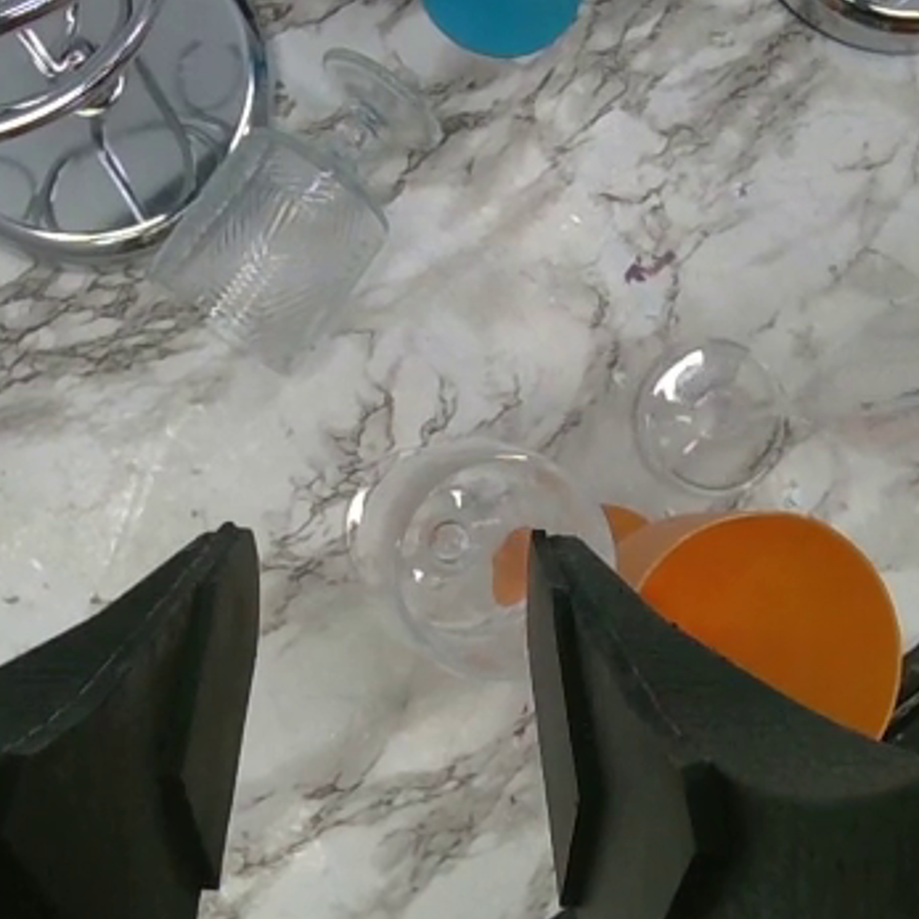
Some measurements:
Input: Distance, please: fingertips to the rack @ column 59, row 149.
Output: approximately 32.5 centimeters
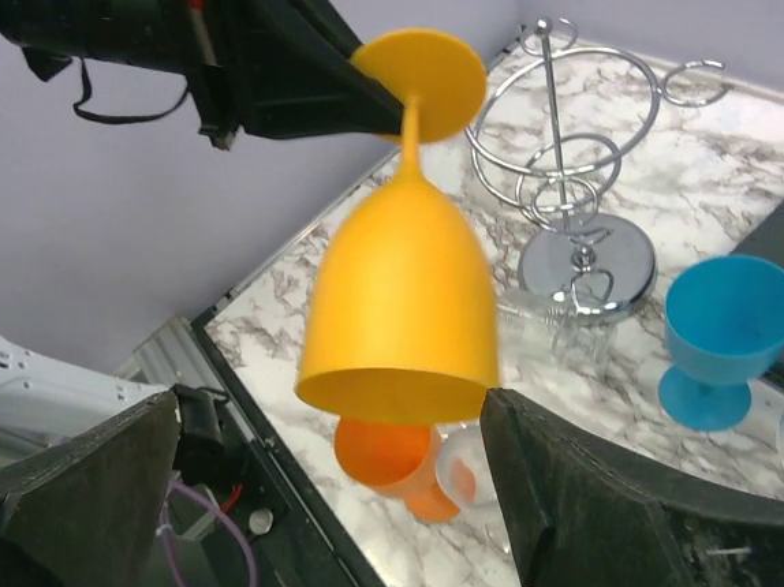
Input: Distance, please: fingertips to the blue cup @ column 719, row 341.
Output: approximately 43.8 centimeters
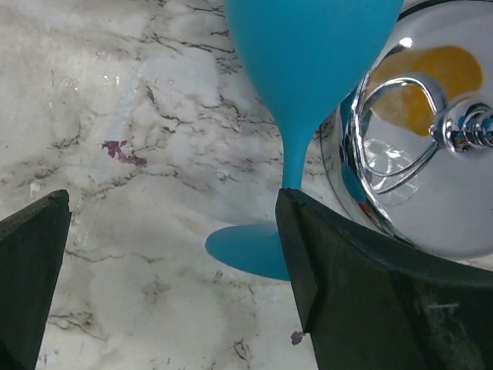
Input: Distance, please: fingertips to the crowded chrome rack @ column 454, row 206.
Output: approximately 16.1 centimeters
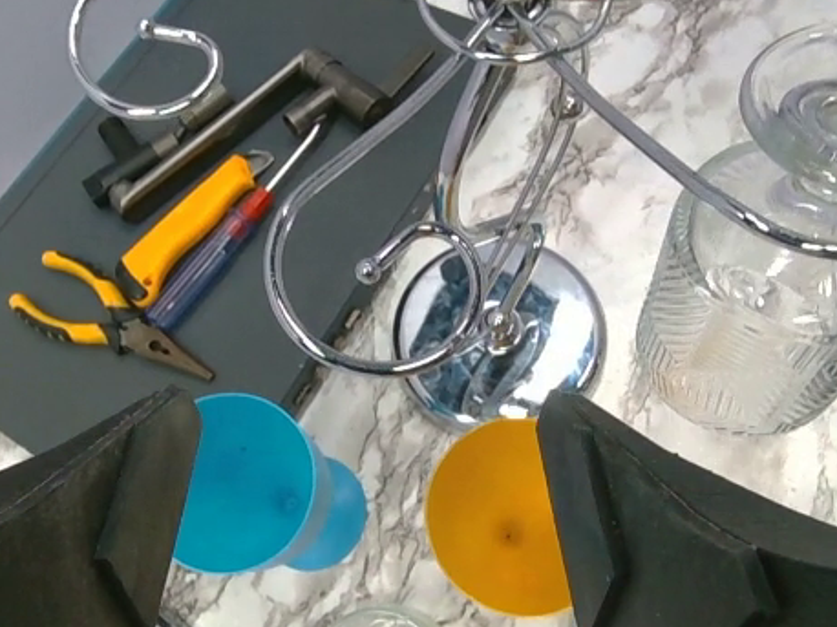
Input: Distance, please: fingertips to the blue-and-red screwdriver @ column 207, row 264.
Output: approximately 36.7 centimeters
